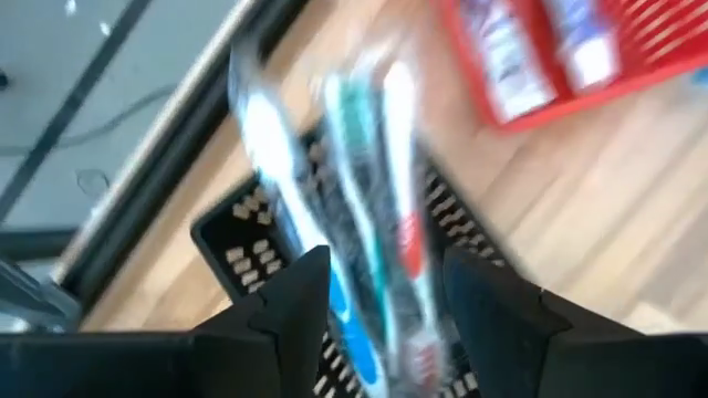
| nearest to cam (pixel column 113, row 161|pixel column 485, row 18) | pixel column 485, row 18 |
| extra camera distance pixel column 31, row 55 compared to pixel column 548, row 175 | 1018 mm |
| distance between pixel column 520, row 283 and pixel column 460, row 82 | 154 mm |
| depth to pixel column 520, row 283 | 77 mm |
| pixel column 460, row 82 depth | 203 mm |
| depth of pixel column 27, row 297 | 204 mm |
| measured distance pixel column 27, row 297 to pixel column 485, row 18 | 297 mm |
